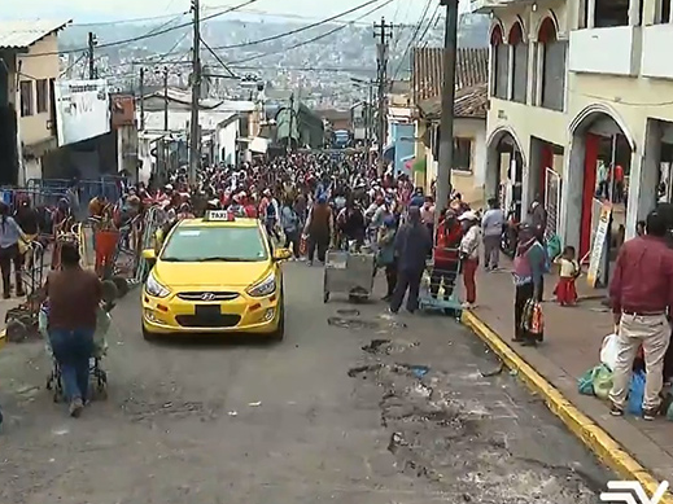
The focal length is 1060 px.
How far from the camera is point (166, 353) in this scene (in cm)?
1245

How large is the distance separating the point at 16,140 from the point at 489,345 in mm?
18132

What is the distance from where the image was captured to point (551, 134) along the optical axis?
21.7 meters

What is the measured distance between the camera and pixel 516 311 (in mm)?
13083

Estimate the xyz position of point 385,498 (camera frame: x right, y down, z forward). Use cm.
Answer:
(33, 168, 720)

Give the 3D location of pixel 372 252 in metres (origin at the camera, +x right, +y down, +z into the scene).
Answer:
(0.65, 0.00, 18.98)

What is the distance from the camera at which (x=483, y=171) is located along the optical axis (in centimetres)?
3345

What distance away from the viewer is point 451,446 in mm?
8613

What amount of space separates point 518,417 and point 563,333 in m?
4.23

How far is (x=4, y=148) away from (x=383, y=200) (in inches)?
410

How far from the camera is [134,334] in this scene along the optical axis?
1366 centimetres

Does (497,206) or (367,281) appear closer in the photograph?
(367,281)

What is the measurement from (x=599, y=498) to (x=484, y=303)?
9.05 metres

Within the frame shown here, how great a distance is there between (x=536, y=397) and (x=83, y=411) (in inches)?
173

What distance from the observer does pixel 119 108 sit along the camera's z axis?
42682mm

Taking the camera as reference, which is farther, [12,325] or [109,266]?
[109,266]

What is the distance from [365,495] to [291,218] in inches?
695

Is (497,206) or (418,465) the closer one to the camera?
(418,465)

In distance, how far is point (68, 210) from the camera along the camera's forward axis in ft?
76.0

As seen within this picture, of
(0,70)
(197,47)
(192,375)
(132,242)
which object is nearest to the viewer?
(192,375)

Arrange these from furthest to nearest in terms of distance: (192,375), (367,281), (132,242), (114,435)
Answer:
1. (132,242)
2. (367,281)
3. (192,375)
4. (114,435)

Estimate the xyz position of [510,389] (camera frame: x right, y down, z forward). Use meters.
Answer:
(1.79, 1.42, 10.99)

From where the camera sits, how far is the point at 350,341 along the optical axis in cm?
1356
